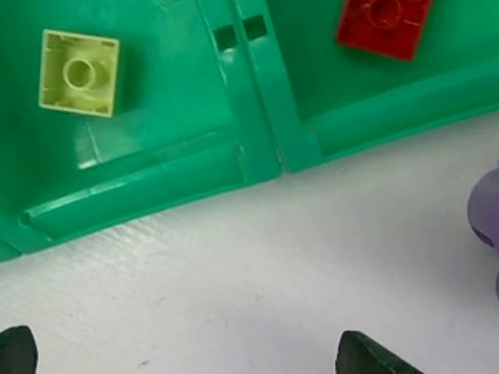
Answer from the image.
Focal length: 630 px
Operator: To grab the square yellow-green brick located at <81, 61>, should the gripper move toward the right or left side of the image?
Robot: left
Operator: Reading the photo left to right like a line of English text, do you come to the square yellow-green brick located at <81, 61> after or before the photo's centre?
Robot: before
